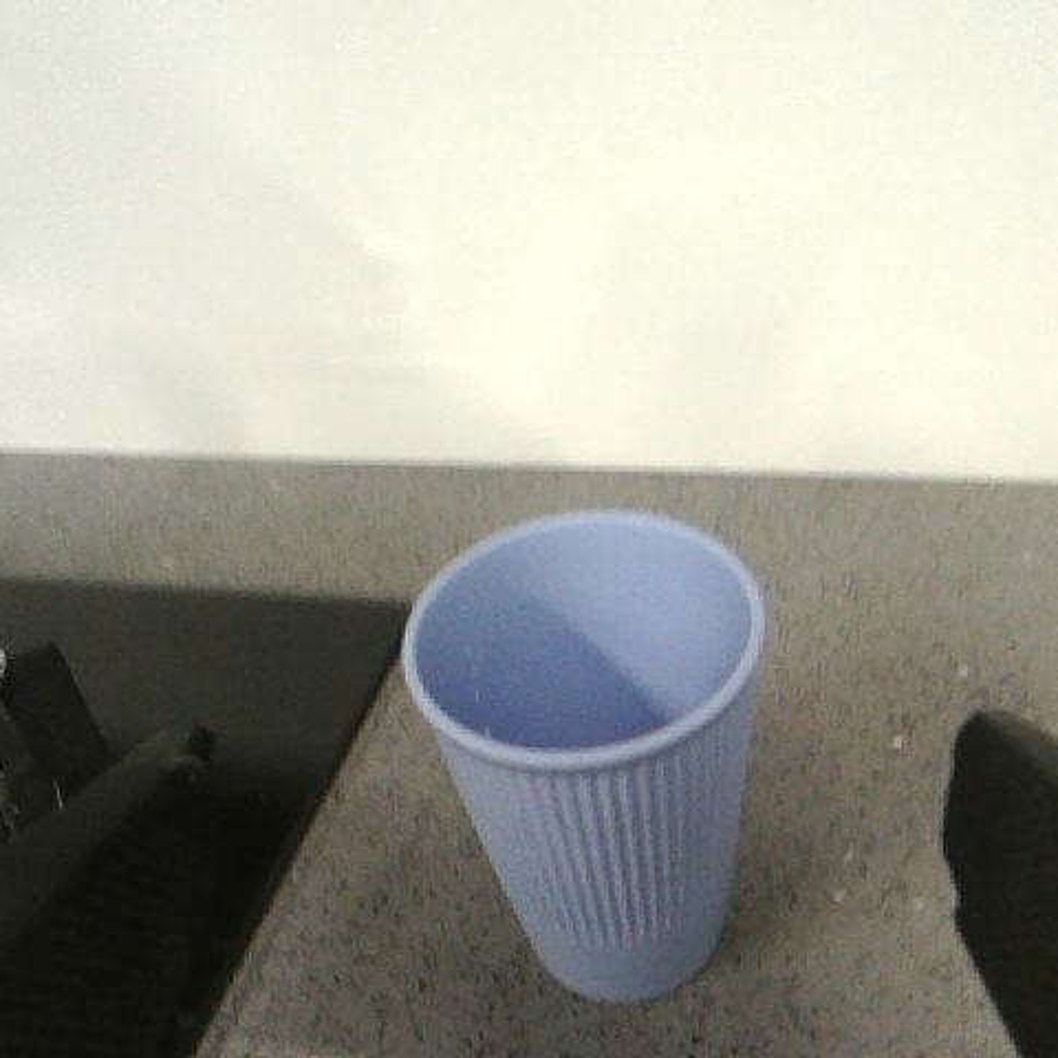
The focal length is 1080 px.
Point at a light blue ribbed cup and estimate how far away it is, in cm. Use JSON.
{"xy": [583, 655], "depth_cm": 29.5}
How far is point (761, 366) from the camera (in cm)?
45.2
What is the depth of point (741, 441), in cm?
47.7
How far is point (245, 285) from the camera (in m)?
0.478
